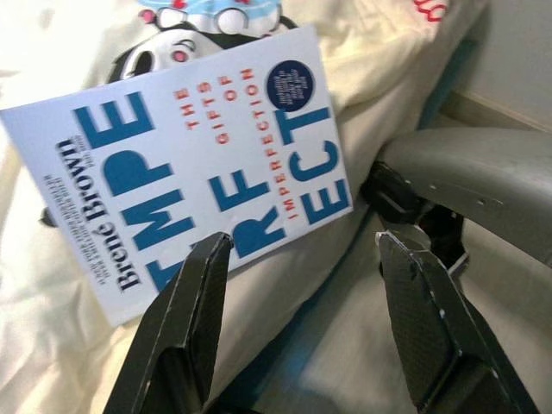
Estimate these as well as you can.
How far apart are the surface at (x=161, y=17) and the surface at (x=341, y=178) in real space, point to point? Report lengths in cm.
Looks like 18.4 cm.

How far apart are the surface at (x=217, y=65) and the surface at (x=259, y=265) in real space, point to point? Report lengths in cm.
Looks like 13.6 cm.

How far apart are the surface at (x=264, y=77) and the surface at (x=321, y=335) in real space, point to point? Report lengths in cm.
Looks like 55.3 cm.

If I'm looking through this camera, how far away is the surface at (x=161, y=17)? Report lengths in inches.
The camera is 10.7 in from the surface at (x=161, y=17).

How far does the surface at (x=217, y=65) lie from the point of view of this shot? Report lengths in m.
Approximately 0.221 m.

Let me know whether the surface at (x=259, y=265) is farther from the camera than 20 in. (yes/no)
No

